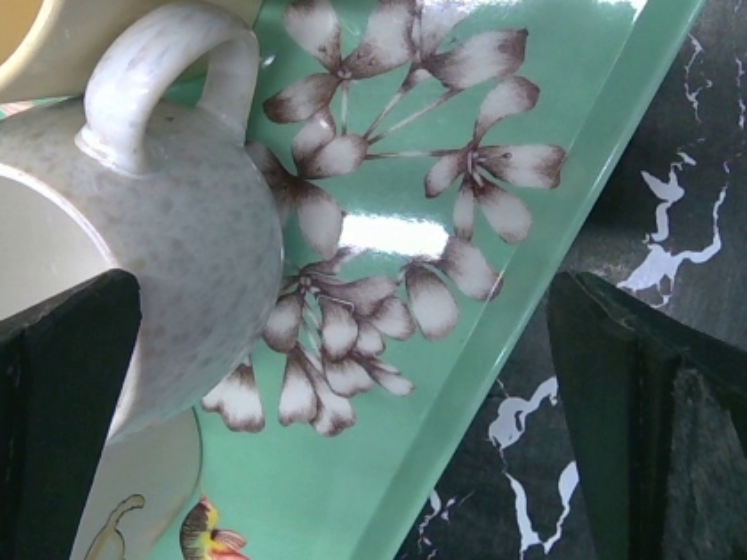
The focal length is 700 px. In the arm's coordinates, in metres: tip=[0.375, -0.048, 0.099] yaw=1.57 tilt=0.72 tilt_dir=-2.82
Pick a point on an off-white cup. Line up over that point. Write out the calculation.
Off-white cup: at (148, 233)
Where the gripper would land: (415, 208)
Error right in the picture ≈ -0.046 m
Error up in the picture ≈ 0.007 m (measured parallel to the ground, though from here the point appears below the landing spot)
Picture right, in the arm's axes = (cos(yaw), sin(yaw)) = (cos(1.57), sin(1.57)) = (0.001, 1.000)
Picture up, in the arm's axes = (-sin(yaw), cos(yaw)) = (-1.000, 0.001)
Move = error right × picture right + error up × picture up = -0.046 × (0.001, 1.000) + 0.007 × (-1.000, 0.001) = (-0.007, -0.046) m
New position = tip + move = (0.375, -0.048) + (-0.007, -0.046) = (0.368, -0.094) m
Length of the move = √((-0.007)² + (-0.046)²) = 0.047 m
Lined up already (within 0.02 m)? 0.047 ≥ 0.02, so no
